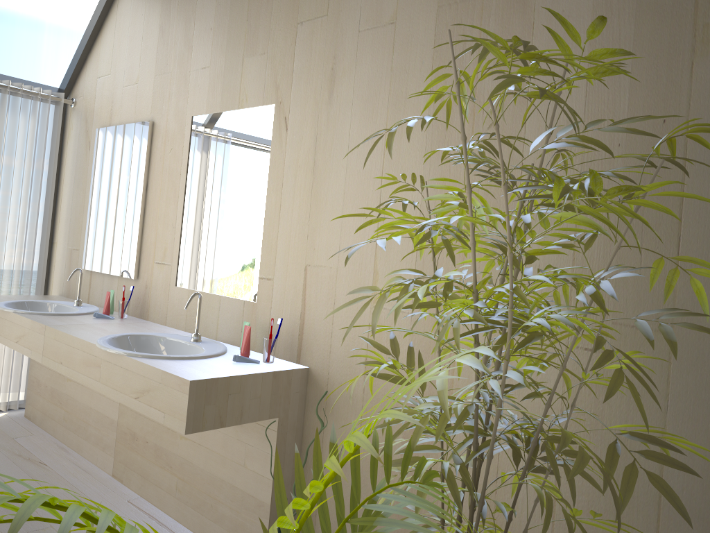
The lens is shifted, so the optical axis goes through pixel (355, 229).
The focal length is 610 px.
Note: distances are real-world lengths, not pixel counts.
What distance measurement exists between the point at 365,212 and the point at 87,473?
2.08 meters

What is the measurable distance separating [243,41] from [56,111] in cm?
187

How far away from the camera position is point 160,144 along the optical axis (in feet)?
10.8

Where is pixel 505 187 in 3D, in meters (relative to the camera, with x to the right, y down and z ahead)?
(0.27, -0.08, 1.09)

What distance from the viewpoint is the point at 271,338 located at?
2.39 m

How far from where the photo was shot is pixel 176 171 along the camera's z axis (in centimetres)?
317

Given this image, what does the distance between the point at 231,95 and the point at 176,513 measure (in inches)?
74.6

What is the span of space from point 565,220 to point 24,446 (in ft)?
11.2

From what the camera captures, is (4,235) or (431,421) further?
(4,235)

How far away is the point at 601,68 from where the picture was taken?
120 cm

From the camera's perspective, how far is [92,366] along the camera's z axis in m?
2.47

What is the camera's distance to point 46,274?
413cm

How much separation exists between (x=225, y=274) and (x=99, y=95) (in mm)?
1796

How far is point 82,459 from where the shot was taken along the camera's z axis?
10.8 ft

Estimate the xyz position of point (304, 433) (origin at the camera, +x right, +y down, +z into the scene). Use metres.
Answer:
(-0.20, 0.79, 2.38)

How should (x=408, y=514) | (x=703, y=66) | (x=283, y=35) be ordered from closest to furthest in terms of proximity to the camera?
(x=408, y=514) → (x=703, y=66) → (x=283, y=35)

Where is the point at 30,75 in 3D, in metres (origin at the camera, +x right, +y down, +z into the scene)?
(-6.78, -3.22, 12.81)

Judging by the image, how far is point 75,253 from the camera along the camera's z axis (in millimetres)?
3902

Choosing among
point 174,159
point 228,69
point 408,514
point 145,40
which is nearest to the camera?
point 408,514

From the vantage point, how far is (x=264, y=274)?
8.59 ft

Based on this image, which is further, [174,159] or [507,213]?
[174,159]

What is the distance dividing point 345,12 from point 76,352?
1784 mm
